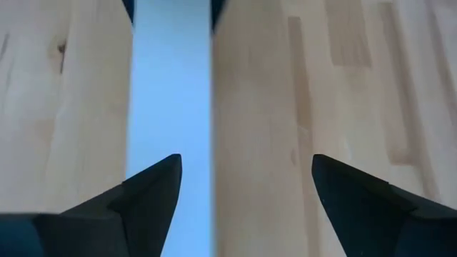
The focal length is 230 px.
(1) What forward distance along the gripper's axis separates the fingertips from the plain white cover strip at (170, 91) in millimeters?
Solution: 48mm
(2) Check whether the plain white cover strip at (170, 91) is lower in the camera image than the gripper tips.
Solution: no
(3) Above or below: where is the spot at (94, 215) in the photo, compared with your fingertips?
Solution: below
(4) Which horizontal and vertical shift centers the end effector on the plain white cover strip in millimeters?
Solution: left 46mm, then up 27mm
